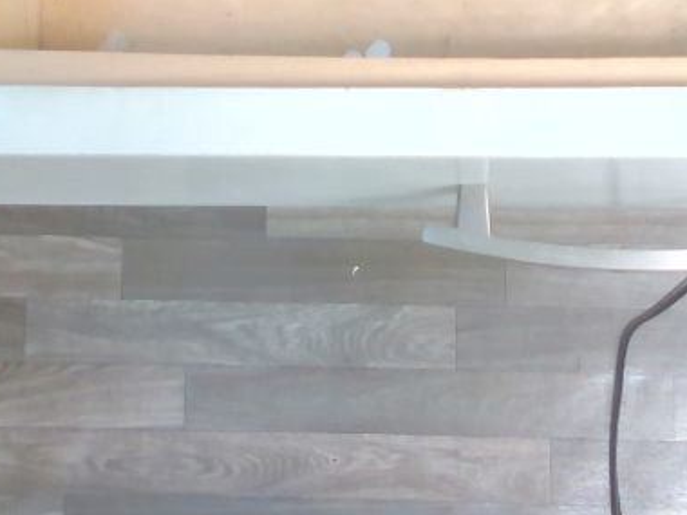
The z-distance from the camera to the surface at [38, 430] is 110.8 centimeters.
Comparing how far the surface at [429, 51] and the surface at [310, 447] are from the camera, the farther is the surface at [310, 447].
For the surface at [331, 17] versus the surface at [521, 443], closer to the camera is the surface at [331, 17].
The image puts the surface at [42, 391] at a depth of 110.9 centimeters.
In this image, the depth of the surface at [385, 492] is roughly 109.8 centimeters.
